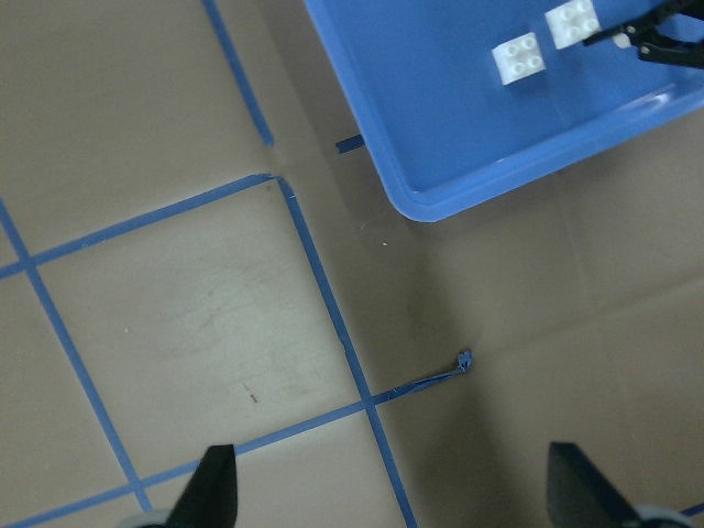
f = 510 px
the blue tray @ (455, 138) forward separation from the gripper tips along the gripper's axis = 12.8 inches.
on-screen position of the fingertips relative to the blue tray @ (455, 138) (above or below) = Below.
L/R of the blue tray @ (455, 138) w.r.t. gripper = Right.
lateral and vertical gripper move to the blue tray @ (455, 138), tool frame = Right 3.1 inches and up 5.5 inches.
